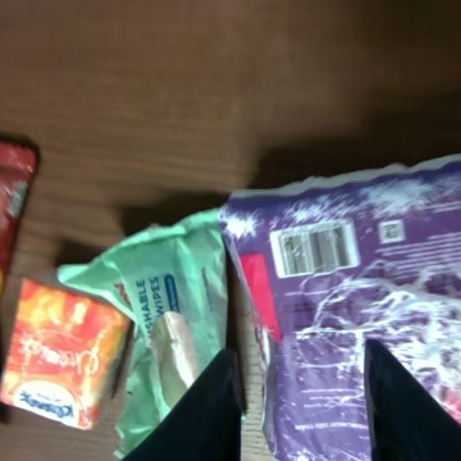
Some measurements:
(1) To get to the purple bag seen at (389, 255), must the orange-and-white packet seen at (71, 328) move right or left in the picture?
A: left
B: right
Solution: B
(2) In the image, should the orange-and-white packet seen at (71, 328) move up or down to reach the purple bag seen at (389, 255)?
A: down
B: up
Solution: B
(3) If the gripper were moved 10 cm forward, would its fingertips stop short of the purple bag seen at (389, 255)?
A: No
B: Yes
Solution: A
